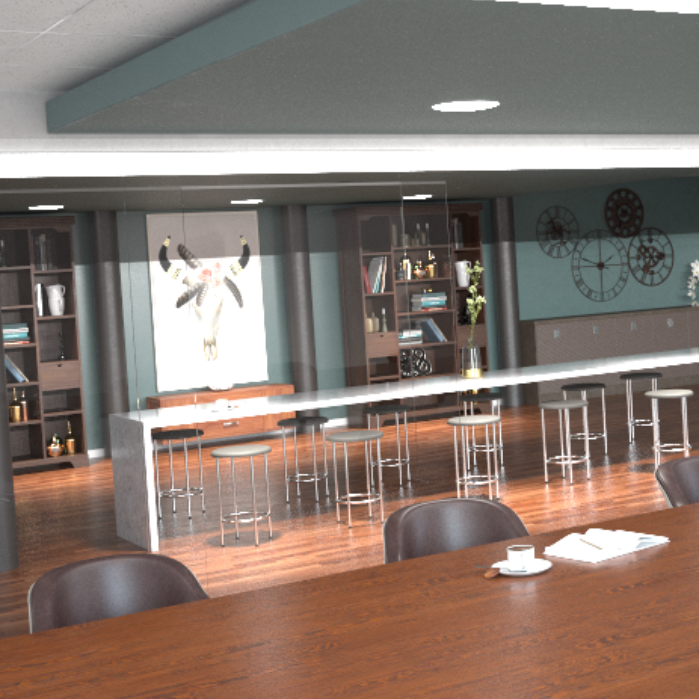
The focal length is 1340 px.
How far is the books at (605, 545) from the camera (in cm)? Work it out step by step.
Edge pixels: (547, 546), (660, 545)
Real span ≈ 28.9 cm
Span in pixels = √((660 − 547)² + (546 − 545)²) = 113 px
Depth = focal length × real span ÷ span in pixels = 1340 × 28.9 ÷ 113 = 342.7 cm
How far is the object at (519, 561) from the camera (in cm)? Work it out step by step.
Edge pixels: (489, 568), (550, 567)
Real span ≈ 14.9 cm
Span in pixels = √((550 − 489)² + (568 − 567)²) = 61 px
Depth = focal length × real span ÷ span in pixels = 1340 × 14.9 ÷ 61 = 327.3 cm
